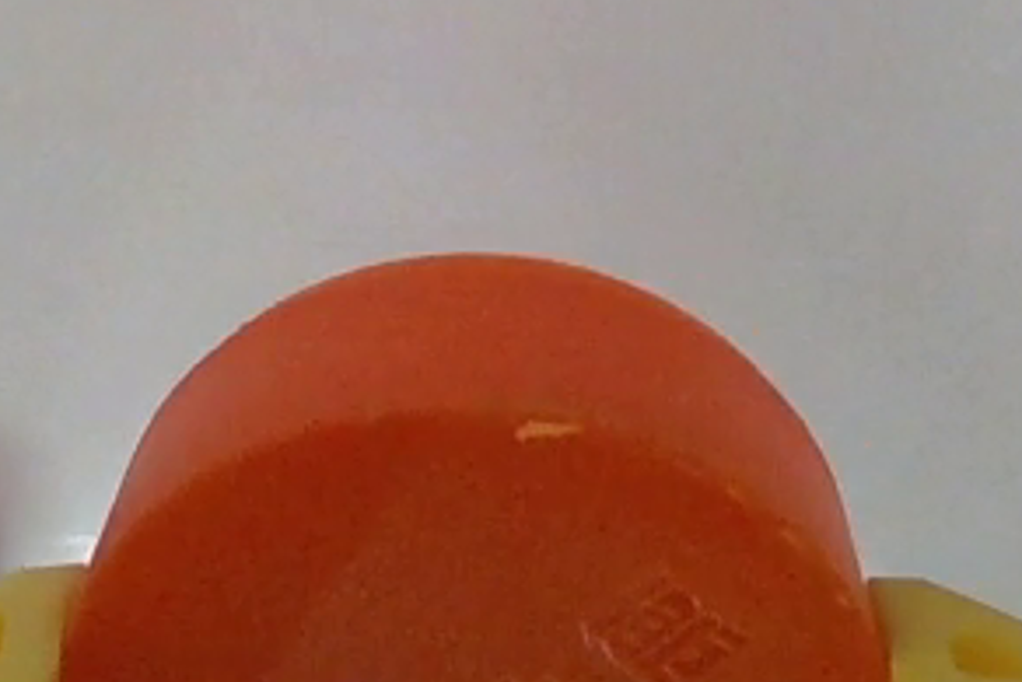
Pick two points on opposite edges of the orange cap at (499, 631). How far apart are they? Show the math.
Actual size ≈ 4.5 cm
Endpoints: (68, 631), (876, 631)
Apparent size = 876 - 68 = 808 px
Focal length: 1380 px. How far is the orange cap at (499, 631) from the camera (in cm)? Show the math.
Distance = focal length · actual size / apparent size = 1380 · 4.5 / 808 = 7.7 cm
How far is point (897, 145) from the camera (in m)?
0.165
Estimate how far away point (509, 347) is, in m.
0.078
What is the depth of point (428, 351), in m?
0.078
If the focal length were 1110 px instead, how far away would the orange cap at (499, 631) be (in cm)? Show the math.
Distance = focal length · actual size / apparent size = 1110 · 4.5 / 808 = 6.2 cm
